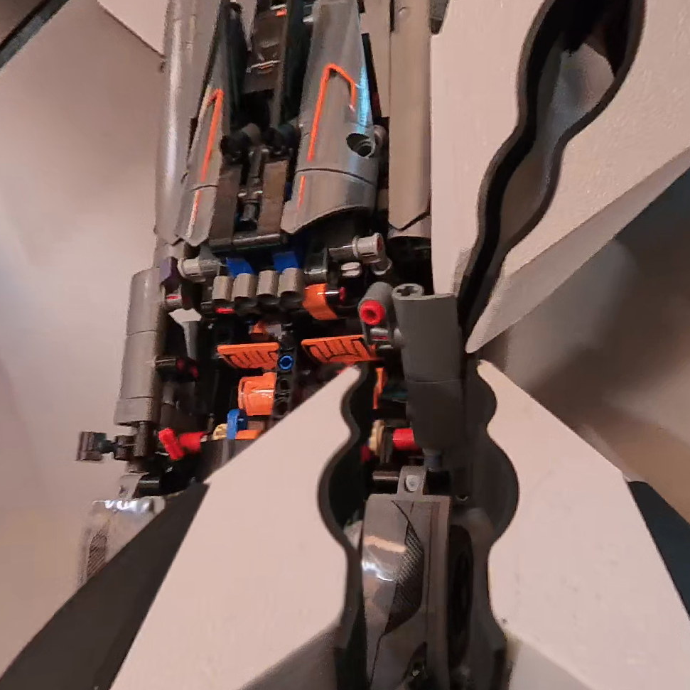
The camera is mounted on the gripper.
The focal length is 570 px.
Tell me: the spot at column 106, row 31 or the spot at column 170, row 388, which is nearer the camera?
Answer: spot at column 170, row 388
Tell me the distance between the camera and the spot at column 445, row 167. In meters, please. Leave out the unit.
Answer: 0.132
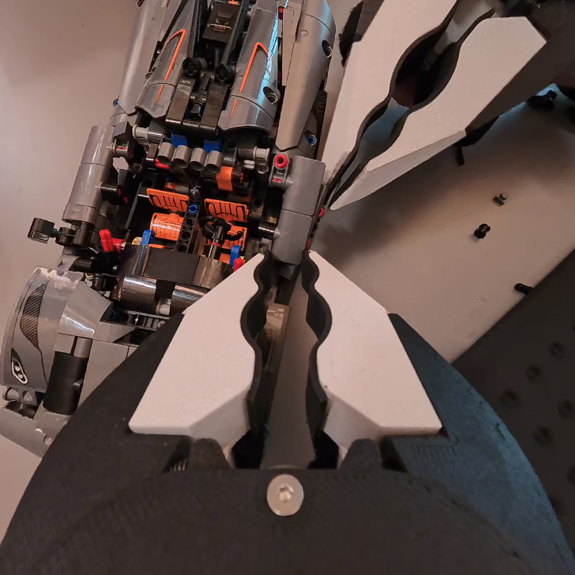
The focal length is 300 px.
Tell me: the spot at column 116, row 307 or the spot at column 26, row 519, which is nearer the camera?
Answer: spot at column 26, row 519
Tell me the distance between the camera and the spot at column 417, row 315. In meters, please. Leave out the unit.
Answer: 0.197
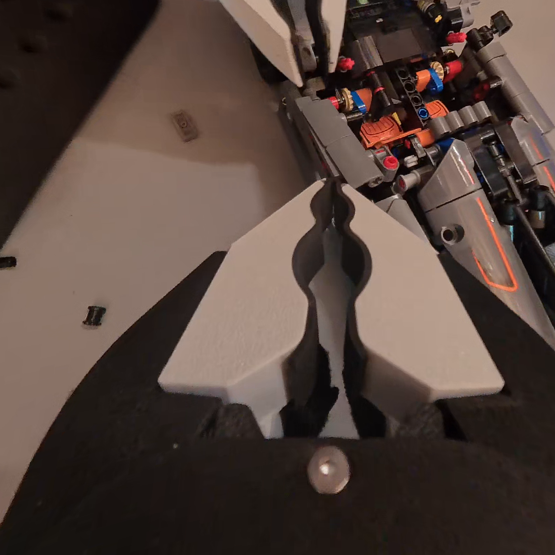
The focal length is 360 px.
Tell me: the spot at column 42, row 286 or the spot at column 246, row 364, which is nearer the camera?
Answer: spot at column 246, row 364
Tell me the distance between the camera and the spot at column 289, row 388. In meters, please. Leave out the unit.
Answer: 0.077
